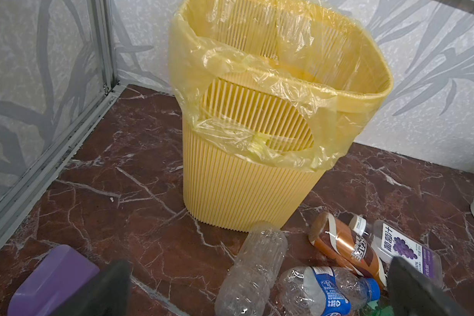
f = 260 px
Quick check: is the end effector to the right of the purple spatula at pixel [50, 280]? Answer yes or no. yes
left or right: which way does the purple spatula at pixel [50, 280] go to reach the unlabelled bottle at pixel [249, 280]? right
